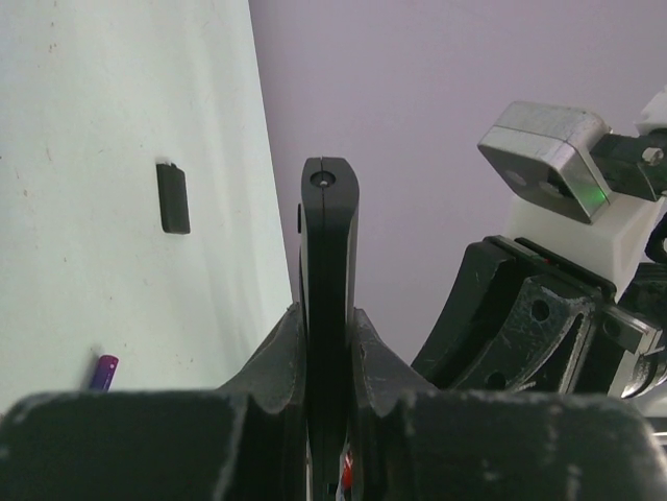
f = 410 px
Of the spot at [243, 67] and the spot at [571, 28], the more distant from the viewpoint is the spot at [571, 28].
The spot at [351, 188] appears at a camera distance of 9.4 cm.
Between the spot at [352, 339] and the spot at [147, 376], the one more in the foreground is the spot at [352, 339].
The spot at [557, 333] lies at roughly 15.8 cm from the camera.
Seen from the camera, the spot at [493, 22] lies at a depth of 69.9 cm.
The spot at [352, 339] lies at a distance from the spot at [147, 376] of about 23.6 cm.
